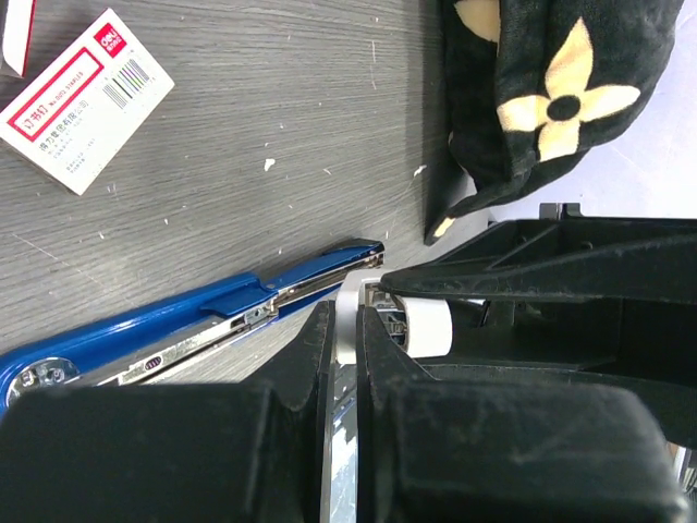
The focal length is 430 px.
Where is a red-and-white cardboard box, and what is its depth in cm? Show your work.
Pixel: (71, 120)
Endpoints: (32, 162), (145, 49)
Size in pixels = sqrt((145 - 32)^2 + (162 - 49)^2) = 160 px
Actual size ≈ 6.8 cm
Depth = focal length * actual size / size in pixels = 430 * 6.8 / 160 = 18.3 cm
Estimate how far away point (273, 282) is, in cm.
28.4
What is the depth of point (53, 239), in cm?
18.5
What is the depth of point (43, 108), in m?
0.159
